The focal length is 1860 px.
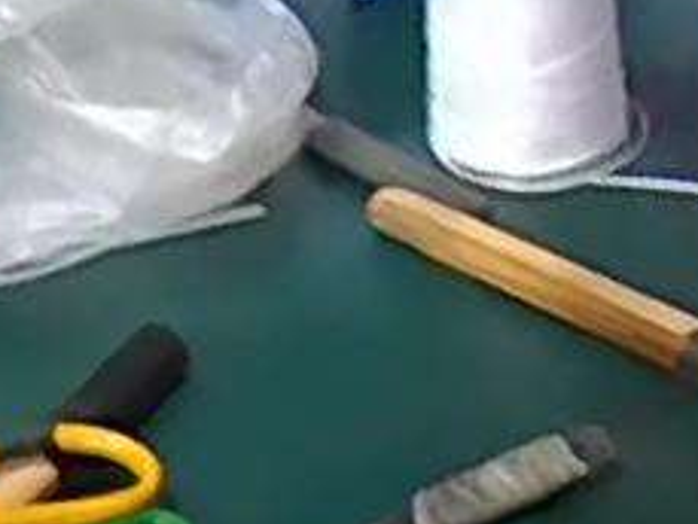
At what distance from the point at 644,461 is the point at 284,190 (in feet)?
0.89

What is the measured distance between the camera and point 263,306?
0.86 m

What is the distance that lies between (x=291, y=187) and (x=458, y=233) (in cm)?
12.0

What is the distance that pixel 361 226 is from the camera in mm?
862

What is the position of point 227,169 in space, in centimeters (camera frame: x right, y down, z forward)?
(-5.5, -4.2, 83.9)

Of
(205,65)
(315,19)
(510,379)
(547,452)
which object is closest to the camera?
(547,452)

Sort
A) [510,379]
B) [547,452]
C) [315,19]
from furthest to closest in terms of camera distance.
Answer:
[315,19] → [510,379] → [547,452]

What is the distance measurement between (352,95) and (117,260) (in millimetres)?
295

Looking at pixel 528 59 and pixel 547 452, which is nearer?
pixel 547 452

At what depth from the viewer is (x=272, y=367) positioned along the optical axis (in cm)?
85.1

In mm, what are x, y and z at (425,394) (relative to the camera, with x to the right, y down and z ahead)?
(34, 58, 822)

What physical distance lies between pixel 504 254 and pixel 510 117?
89mm

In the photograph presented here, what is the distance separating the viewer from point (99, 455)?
71.4 centimetres

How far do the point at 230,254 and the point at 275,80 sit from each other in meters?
0.09

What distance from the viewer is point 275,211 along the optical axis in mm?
894

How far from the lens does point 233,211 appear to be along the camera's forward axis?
0.87 m

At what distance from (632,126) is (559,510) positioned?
1.016 ft

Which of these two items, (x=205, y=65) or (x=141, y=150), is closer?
(x=141, y=150)

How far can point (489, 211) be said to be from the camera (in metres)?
0.87

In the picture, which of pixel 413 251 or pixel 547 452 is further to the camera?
pixel 413 251

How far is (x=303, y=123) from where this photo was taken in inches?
36.21

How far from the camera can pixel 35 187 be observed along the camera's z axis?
86.8cm

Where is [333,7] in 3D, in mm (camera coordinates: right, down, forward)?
(-9, -150, 1088)
